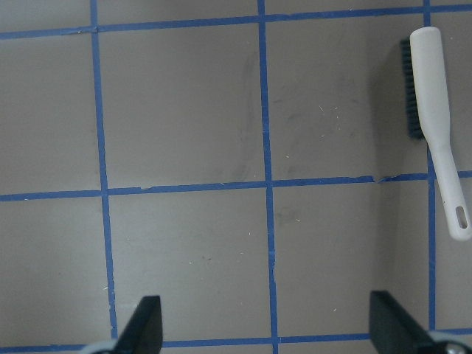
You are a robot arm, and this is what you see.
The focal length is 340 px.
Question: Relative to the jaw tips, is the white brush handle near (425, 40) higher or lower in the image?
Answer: higher

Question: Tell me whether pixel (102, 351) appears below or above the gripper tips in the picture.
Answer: below

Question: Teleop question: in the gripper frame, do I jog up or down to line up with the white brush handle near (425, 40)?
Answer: up

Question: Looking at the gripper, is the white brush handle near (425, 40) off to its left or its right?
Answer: right

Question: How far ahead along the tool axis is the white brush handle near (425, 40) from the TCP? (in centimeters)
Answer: 30.6 centimeters

